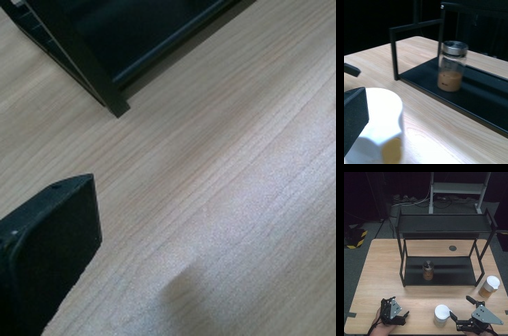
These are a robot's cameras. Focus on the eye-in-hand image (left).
<question>Tell me how far into the scene point (158, 195) sits, measured from the camera.
[A] 212 mm [B] 105 mm</question>
<answer>[B] 105 mm</answer>
<question>Report the depth value at the black rack located at (105, 77).
[A] 126 mm [B] 70 mm</question>
<answer>[A] 126 mm</answer>
<question>what depth is point (9, 151) at
[A] 70 mm [B] 153 mm</question>
<answer>[B] 153 mm</answer>
